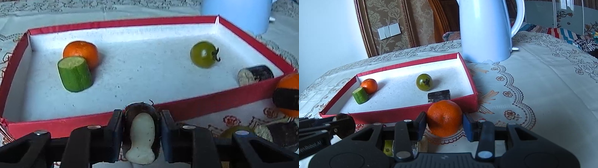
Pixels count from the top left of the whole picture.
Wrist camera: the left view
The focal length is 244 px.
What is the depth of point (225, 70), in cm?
31.0
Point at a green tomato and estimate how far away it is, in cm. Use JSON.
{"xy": [203, 54], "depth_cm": 29.8}
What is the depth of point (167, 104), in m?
0.204
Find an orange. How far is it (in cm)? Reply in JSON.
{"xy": [295, 82], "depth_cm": 19.8}
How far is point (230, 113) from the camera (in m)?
0.236
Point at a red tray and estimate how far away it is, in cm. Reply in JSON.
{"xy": [66, 124], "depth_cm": 18.0}
